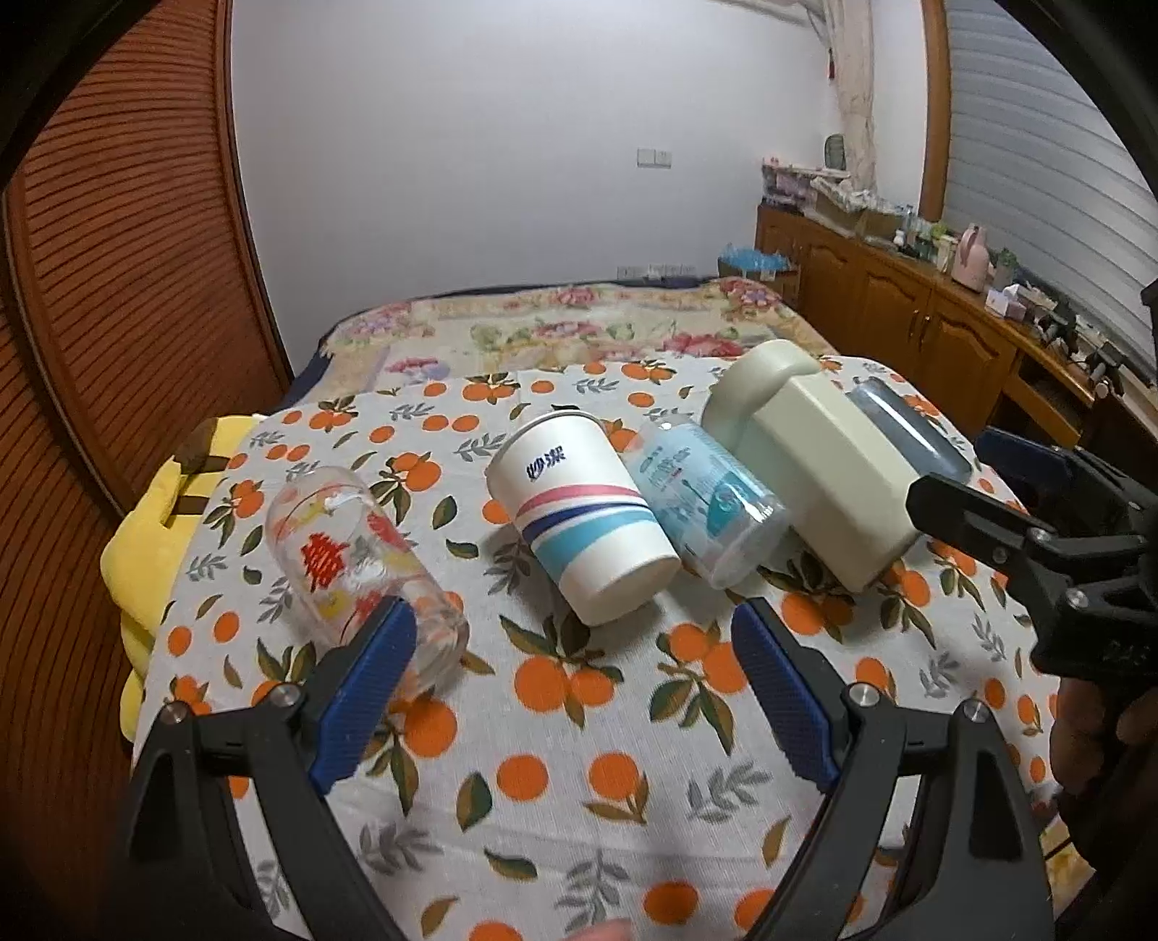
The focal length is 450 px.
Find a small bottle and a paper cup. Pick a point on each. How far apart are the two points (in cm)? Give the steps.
Small bottle: pixel (706, 502), depth ~ 19.5 cm
Paper cup: pixel (582, 519), depth ~ 18.3 cm
Gap across the image ~ 5.6 cm
Depth gap = 19.5 - 18.3 = 1.2 cm
Distance = sqrt(gap across the image**2 + depth gap**2) = sqrt(5.6**2 + 1.2**2) = 5.7 cm
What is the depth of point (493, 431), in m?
0.315
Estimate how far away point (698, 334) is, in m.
1.072
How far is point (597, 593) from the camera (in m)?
0.173
